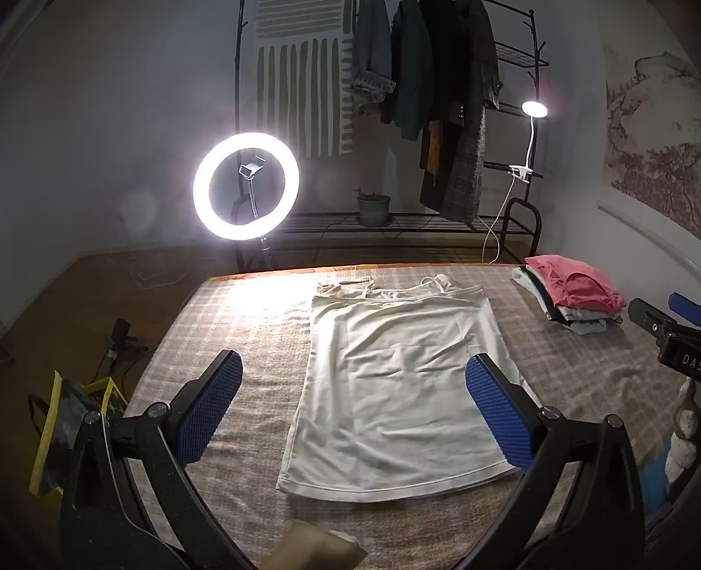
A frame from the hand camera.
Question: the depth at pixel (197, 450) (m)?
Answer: Approximately 0.063 m.

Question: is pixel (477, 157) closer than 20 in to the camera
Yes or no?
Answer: No.

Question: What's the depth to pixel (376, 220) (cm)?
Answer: I'd estimate 116.6 cm.

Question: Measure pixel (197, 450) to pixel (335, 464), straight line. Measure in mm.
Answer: I get 254 mm.

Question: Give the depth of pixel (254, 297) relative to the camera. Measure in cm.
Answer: Roughly 57.4 cm from the viewpoint.

